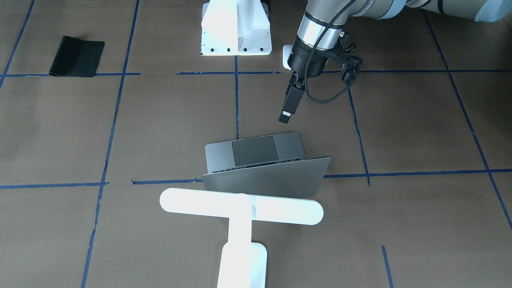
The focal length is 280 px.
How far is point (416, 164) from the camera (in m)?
0.882
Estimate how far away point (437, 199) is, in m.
0.841
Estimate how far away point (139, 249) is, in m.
0.748
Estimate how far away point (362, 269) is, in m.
0.746
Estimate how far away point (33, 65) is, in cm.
96.8
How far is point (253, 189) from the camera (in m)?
0.708
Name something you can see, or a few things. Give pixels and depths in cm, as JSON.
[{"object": "grey open laptop", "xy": [276, 167], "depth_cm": 64.1}, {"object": "white desk lamp", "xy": [243, 265], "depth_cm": 41.6}]
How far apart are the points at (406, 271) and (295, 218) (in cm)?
49.9
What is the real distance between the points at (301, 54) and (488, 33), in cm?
110.3
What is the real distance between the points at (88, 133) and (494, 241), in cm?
126.1
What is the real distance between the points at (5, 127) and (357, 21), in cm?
131.2
